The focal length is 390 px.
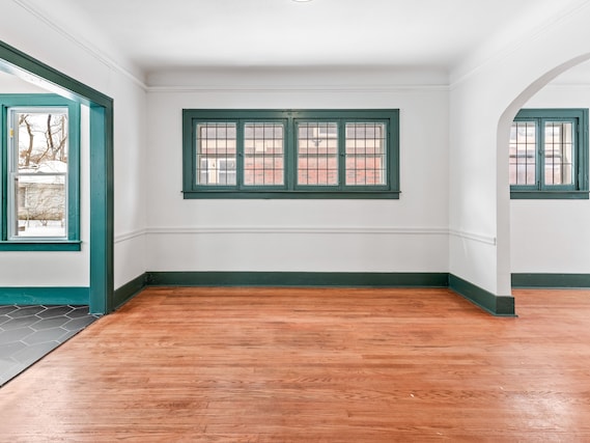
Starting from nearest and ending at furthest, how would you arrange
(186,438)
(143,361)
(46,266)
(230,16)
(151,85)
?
(186,438) < (143,361) < (230,16) < (46,266) < (151,85)

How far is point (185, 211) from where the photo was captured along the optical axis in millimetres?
5276

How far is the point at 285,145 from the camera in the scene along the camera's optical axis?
531 centimetres

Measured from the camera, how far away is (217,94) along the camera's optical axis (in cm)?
521

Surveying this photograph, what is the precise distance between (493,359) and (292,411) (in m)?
1.71

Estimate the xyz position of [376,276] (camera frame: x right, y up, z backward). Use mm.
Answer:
(1115, -751, -5326)

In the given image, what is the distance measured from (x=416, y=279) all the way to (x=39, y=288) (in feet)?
15.4

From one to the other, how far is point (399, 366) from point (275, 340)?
1.06m

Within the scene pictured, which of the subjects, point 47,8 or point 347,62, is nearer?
point 47,8

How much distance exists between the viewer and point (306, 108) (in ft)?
17.2

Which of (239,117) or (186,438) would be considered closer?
(186,438)

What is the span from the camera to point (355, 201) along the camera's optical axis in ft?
17.4

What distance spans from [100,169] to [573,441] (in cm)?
434

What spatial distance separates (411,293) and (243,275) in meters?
2.23

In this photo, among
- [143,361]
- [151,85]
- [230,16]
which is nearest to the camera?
[143,361]

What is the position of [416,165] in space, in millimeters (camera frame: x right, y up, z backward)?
(1631, 754, -5273)

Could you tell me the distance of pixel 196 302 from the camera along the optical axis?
4525mm

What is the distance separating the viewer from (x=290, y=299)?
15.4 feet

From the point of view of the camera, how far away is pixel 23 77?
2.91 m

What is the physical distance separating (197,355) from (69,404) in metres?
0.94

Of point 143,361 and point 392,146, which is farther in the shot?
point 392,146

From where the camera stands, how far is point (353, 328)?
3691 millimetres

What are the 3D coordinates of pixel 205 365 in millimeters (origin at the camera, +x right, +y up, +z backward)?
(-655, -1057, -2817)
